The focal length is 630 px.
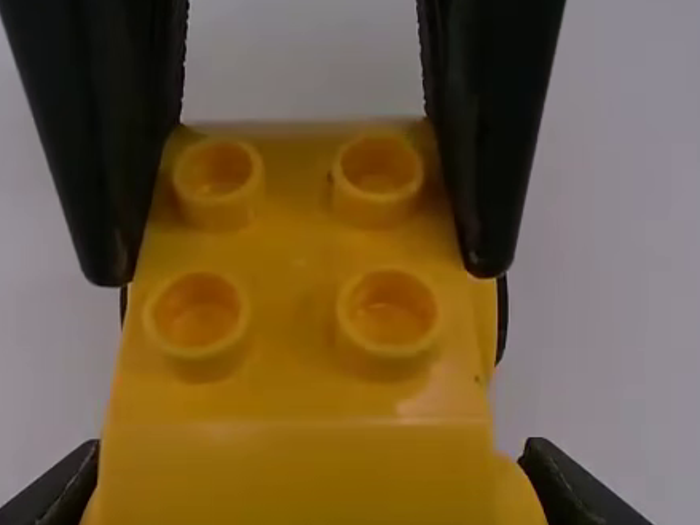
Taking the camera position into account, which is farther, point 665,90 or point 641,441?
point 665,90

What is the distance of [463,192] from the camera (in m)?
0.062

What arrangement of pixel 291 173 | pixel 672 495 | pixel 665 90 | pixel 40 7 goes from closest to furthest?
pixel 40 7 < pixel 291 173 < pixel 672 495 < pixel 665 90

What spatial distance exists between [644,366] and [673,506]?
25 mm

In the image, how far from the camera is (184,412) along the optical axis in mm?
54

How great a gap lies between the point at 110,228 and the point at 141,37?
1.9 cm

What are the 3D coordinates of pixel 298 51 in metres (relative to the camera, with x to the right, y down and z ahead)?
(-0.014, -0.058, 0.171)

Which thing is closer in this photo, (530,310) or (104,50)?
(104,50)

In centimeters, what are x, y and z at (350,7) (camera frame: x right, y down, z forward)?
(0.0, -7.6, 18.3)

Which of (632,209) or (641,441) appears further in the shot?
(632,209)

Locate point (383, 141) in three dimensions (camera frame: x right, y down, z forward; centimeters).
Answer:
(0.3, -1.3, 6.8)

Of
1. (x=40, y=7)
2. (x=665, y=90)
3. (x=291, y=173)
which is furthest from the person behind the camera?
(x=665, y=90)

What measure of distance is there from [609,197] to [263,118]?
0.273 ft

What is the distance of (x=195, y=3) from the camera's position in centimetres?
18.5

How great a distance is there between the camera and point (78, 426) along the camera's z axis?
0.109 meters

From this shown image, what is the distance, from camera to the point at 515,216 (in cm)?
6.3

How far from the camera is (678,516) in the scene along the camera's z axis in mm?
103

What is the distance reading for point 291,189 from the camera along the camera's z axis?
0.221 ft

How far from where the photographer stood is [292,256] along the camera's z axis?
6.3 centimetres

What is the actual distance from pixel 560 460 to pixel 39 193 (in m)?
0.123

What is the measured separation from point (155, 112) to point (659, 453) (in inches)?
3.84

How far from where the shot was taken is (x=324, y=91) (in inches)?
6.36
